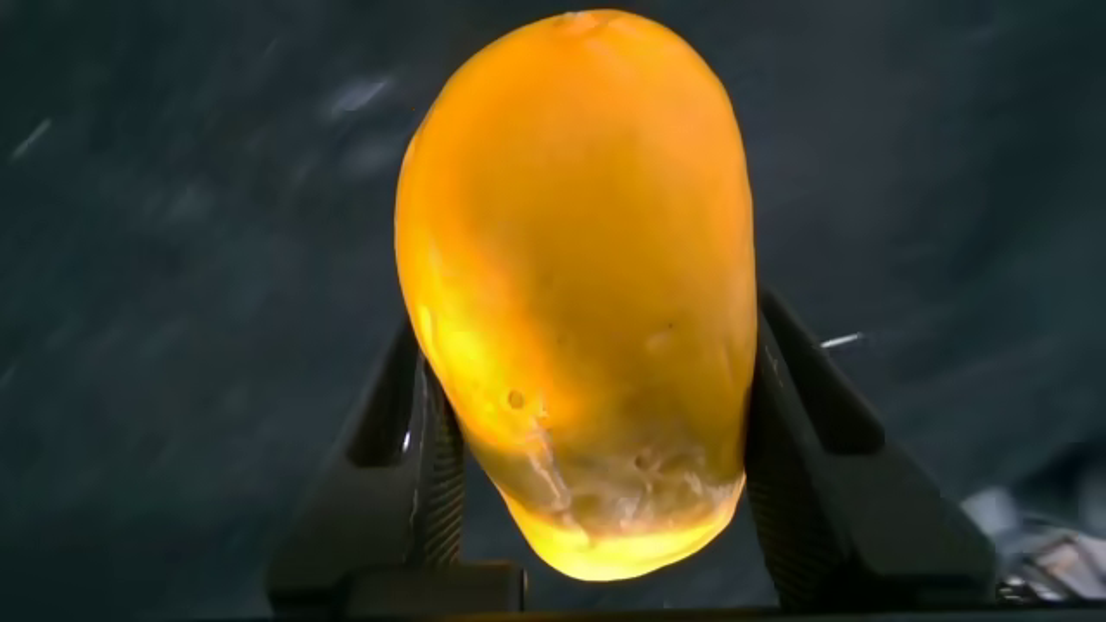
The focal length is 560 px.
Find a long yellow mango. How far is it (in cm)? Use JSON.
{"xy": [579, 275], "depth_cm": 6.8}
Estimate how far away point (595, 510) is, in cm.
9.2
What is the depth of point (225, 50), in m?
0.139
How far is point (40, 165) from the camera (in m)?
0.136
